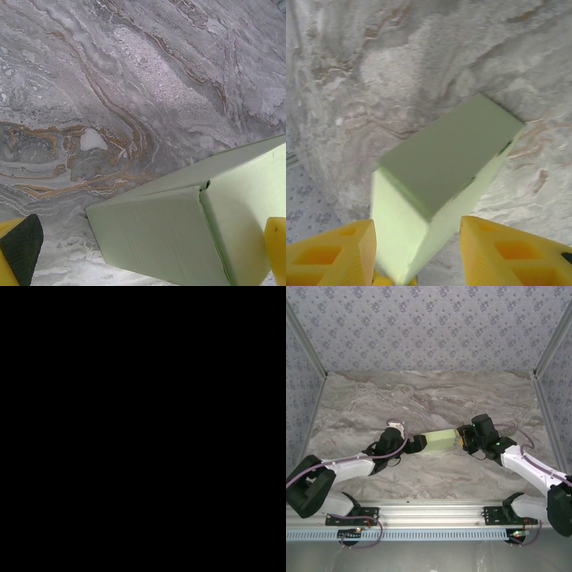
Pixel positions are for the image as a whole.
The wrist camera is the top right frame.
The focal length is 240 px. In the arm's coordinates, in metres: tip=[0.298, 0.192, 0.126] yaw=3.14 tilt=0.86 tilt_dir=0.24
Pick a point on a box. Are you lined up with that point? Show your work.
Box: pixel (439, 168)
Going straight down, the gripper lands at: (546, 121)
Offset right in the picture ≈ -0.020 m
Offset up in the picture ≈ -0.004 m
Picture right, in the arm's axes = (cos(yaw), sin(yaw)) = (cos(3.14), sin(3.14)) = (-1.000, 0.002)
Picture up, in the arm's axes = (-sin(yaw), cos(yaw)) = (-0.002, -1.000)
Move = offset right × picture right + offset up × picture up = -0.020 × (-1.000, 0.002) + (-0.004) × (-0.002, -1.000) = (0.020, 0.004) m
New position = tip + move = (0.298, 0.192) + (0.020, 0.004) = (0.318, 0.196) m
Distance to move = √(0.020² + 0.004²) = 0.02040 m
Lined up (within 0.02 m)? 0.02040 ≥ 0.02, so no
